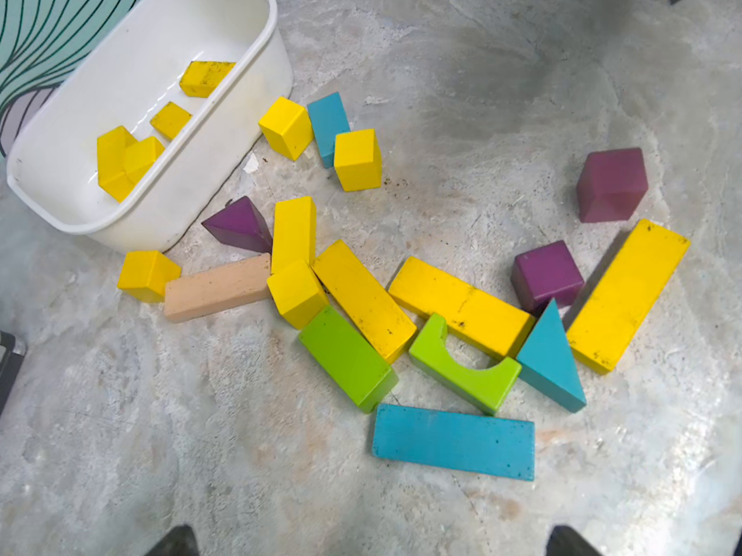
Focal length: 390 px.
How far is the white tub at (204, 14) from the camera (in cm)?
35.8
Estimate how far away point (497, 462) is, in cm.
21.2
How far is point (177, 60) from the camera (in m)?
0.400
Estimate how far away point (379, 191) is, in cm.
30.5
